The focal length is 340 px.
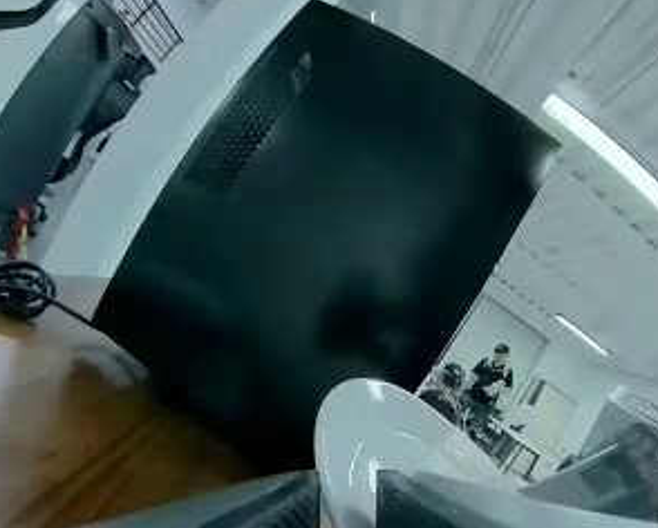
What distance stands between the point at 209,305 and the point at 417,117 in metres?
0.47

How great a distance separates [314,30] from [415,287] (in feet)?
1.65

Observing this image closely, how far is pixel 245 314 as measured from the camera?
1.791 feet

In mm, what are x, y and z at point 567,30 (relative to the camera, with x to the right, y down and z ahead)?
(2180, -2316, 2505)

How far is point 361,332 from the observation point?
0.53 metres

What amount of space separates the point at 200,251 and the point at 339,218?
0.783 feet

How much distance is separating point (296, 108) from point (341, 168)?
13.6cm

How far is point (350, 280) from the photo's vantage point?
0.54 metres

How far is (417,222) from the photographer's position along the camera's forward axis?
1.758 feet

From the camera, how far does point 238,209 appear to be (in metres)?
0.56

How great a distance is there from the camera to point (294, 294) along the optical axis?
0.54 m

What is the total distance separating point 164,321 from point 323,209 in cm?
33.3

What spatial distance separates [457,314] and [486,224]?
0.16 meters

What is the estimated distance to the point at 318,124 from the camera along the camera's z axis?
0.56 metres

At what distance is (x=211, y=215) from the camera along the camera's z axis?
1.850ft

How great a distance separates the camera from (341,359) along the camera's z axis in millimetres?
526

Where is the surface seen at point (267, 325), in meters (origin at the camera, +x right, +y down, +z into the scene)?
(-0.101, 0.099, 0.541)

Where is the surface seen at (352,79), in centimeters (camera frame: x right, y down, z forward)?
(3.7, -32.4, 56.5)
